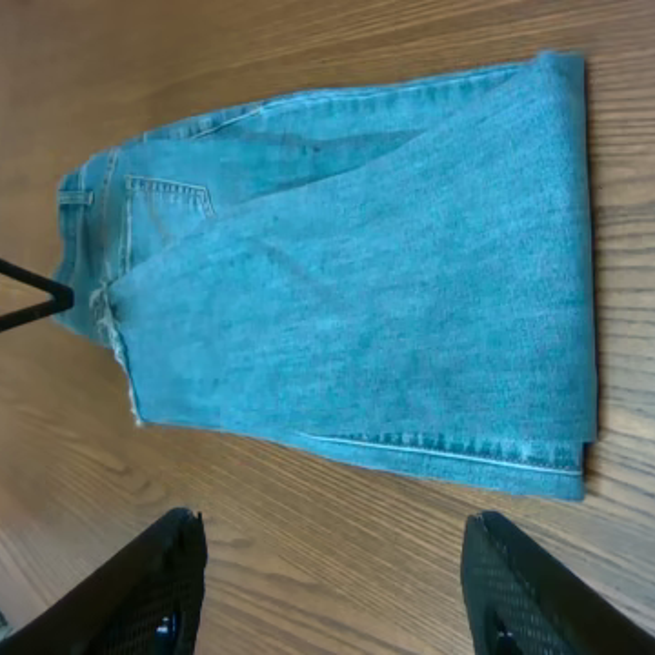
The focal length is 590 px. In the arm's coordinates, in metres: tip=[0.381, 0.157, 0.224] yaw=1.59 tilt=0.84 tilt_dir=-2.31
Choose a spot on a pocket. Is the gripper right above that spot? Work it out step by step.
Pocket: at (168, 206)
Where the gripper would land: (649, 444)
Gap right in the image ≈ -0.350 m
Gap up in the image ≈ 0.176 m
Image right, in the arm's axes = (cos(yaw), sin(yaw)) = (cos(1.59), sin(1.59)) = (-0.019, 1.000)
Image up, in the arm's axes = (-sin(yaw), cos(yaw)) = (-1.000, -0.019)
Move = gap right · image right + gap up · image up = -0.350 · (-0.019, 1.000) + 0.176 · (-1.000, -0.019) = (-0.169, -0.353) m
Goal = tip + move = (0.381, 0.157) + (-0.169, -0.353) = (0.212, -0.196) m
Distance to move = √((-0.169)² + (-0.353)²) = 0.391 m
Lined up (within 0.02 m)? 0.391 ≥ 0.02, so no
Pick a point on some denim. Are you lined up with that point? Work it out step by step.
Denim: at (326, 266)
Where the gripper would land: (649, 444)
Gap right in the image ≈ -0.185 m
Gap up in the image ≈ 0.106 m
Image right, in the arm's axes = (cos(yaw), sin(yaw)) = (cos(1.59), sin(1.59)) = (-0.019, 1.000)
Image up, in the arm's axes = (-sin(yaw), cos(yaw)) = (-1.000, -0.019)
Move = gap right · image right + gap up · image up = -0.185 · (-0.019, 1.000) + 0.106 · (-1.000, -0.019) = (-0.102, -0.187) m
Goal = tip + move = (0.381, 0.157) + (-0.102, -0.187) = (0.279, -0.030) m
Distance to move = √((-0.102)² + (-0.187)²) = 0.213 m
Lined up (within 0.02 m)? 0.213 ≥ 0.02, so no
